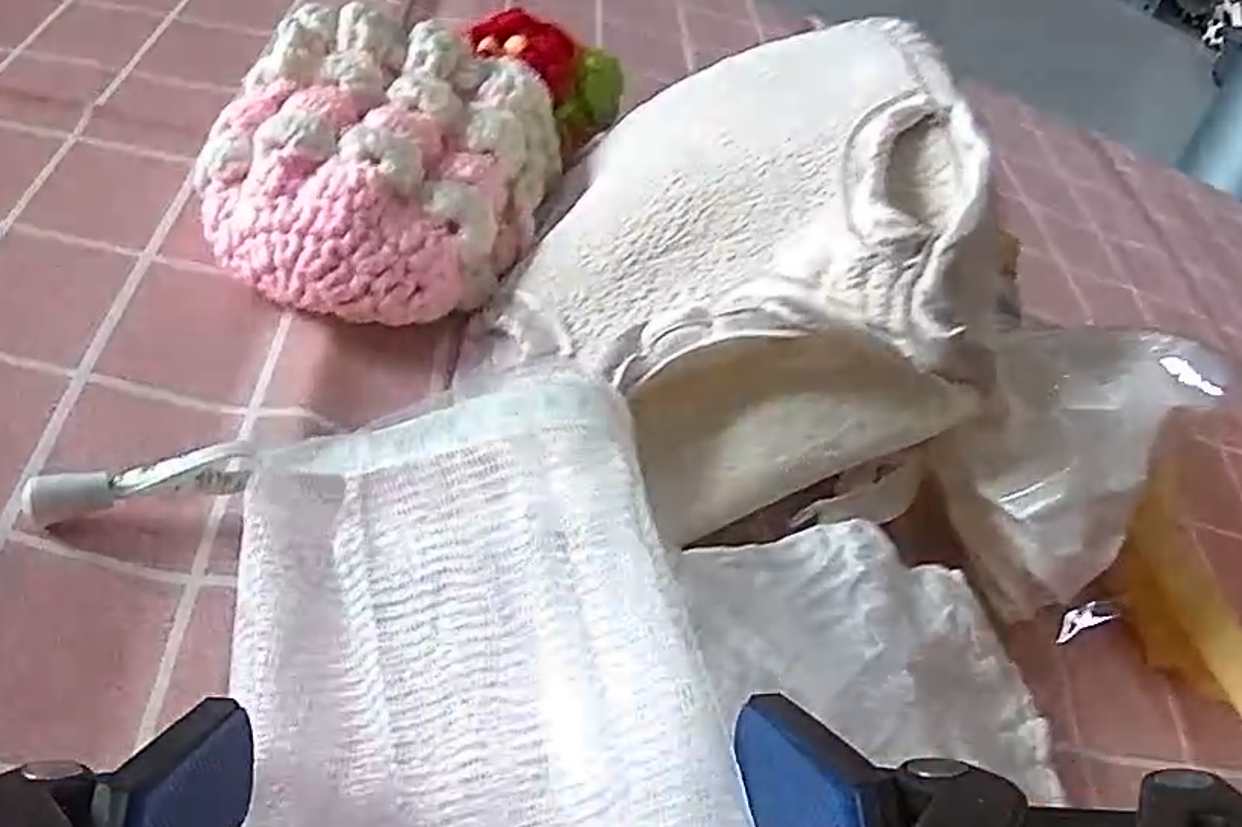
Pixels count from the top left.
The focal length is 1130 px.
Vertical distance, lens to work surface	16.7 cm
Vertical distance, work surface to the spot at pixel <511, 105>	3.8 cm
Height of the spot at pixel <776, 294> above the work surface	6.0 cm
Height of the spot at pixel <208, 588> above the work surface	0.0 cm
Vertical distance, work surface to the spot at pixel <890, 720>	2.6 cm
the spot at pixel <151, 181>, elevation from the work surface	0.0 cm
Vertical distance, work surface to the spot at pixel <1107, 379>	6.6 cm
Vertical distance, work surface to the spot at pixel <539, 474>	4.1 cm
